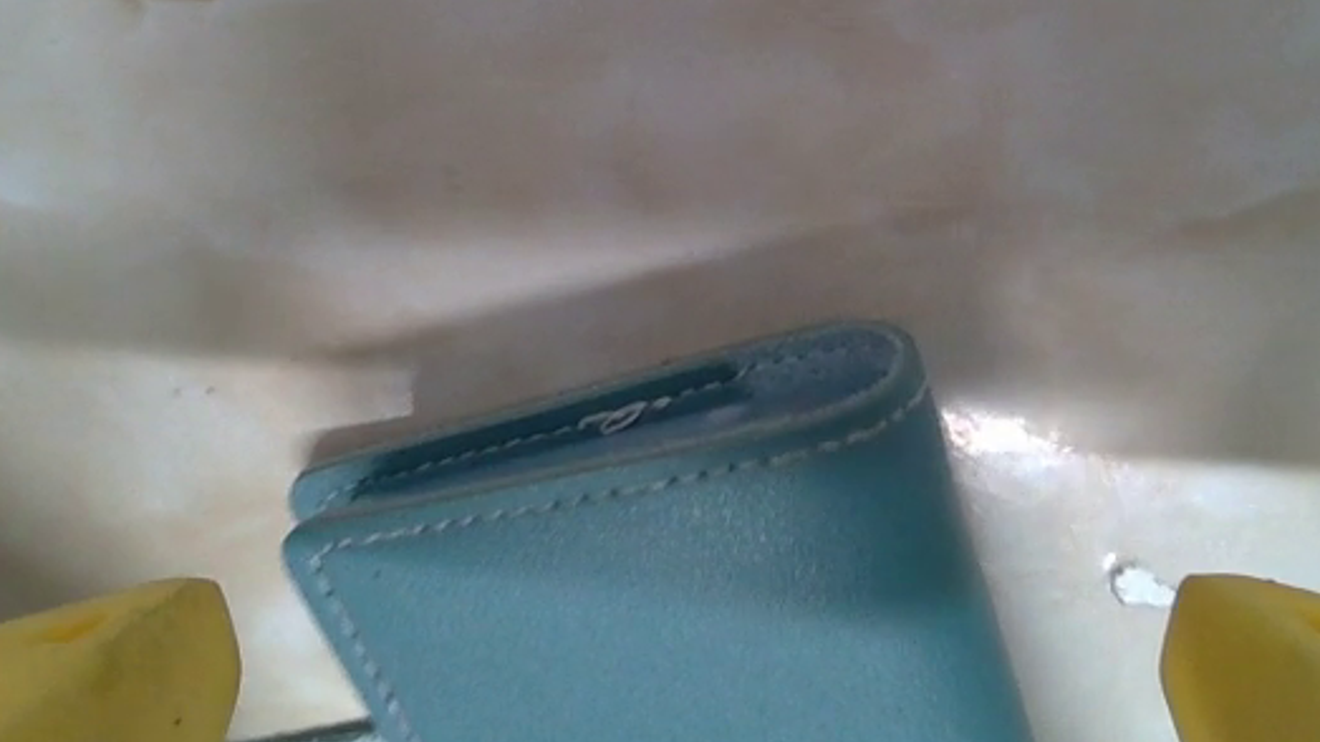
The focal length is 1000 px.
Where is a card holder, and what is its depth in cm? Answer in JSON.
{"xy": [675, 604], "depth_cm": 9.7}
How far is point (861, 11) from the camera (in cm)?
9.8
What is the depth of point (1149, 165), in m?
0.10
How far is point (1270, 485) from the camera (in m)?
0.11
